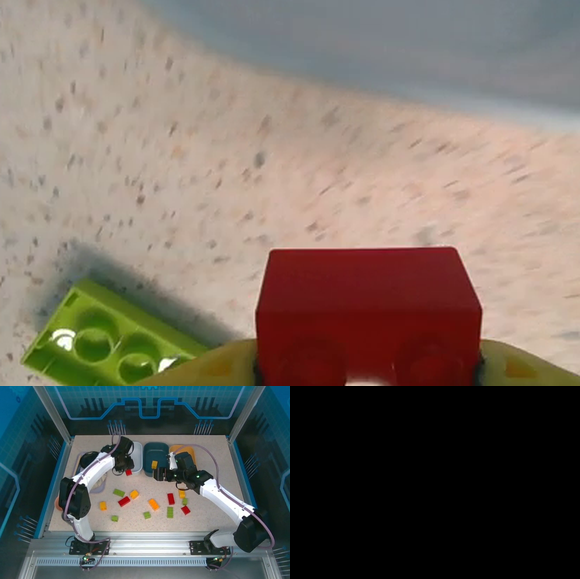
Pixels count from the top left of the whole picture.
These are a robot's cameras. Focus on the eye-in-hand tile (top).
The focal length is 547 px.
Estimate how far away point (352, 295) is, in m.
0.08
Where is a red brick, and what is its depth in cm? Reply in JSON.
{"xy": [367, 329], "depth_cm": 7.5}
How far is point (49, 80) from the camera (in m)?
0.17
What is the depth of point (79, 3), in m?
0.17
